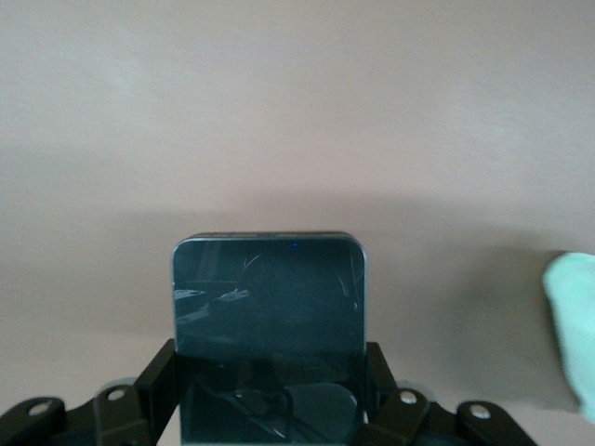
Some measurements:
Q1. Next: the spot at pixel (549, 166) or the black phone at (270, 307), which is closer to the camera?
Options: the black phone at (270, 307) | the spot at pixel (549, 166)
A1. the black phone at (270, 307)

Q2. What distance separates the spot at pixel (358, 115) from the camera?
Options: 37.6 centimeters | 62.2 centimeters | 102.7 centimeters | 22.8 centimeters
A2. 22.8 centimeters

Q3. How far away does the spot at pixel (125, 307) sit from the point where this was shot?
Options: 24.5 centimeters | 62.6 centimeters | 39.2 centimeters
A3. 24.5 centimeters

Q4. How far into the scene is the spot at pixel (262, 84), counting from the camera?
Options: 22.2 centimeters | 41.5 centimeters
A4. 22.2 centimeters

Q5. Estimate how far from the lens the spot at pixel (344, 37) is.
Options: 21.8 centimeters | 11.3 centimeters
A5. 21.8 centimeters

